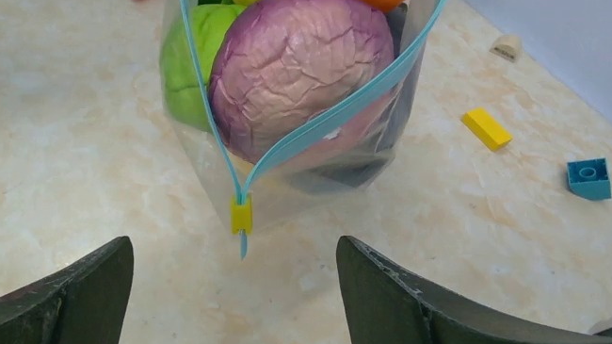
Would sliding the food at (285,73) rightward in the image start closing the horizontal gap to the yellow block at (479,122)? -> yes
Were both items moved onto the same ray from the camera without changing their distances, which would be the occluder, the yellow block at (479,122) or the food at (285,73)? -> the food
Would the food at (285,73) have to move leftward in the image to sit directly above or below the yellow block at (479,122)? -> no
